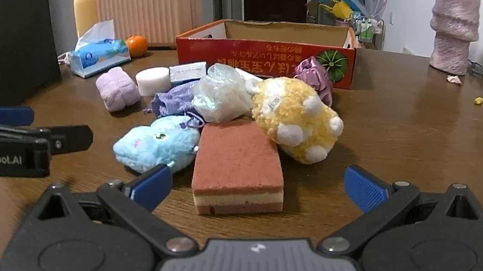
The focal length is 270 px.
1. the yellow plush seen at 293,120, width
about 2 inches
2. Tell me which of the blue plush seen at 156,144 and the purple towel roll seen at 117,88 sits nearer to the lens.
the blue plush
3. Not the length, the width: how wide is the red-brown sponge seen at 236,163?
about 3 inches
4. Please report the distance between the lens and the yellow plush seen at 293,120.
about 8 inches
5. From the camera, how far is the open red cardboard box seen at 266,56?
about 17 inches
